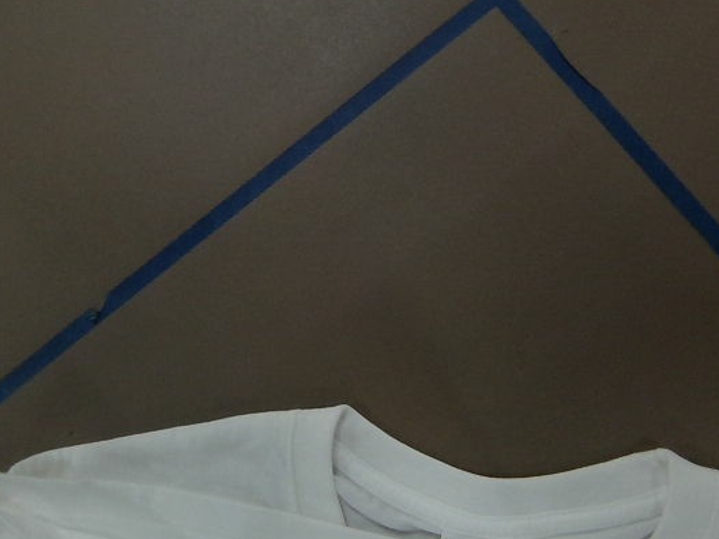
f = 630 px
Measured from the camera, point (452,93) is 0.321 meters away.
As the crow flies, point (452,93) to point (200,139) is 0.131 meters.
Point (294,490) sits 0.301 meters from the camera.
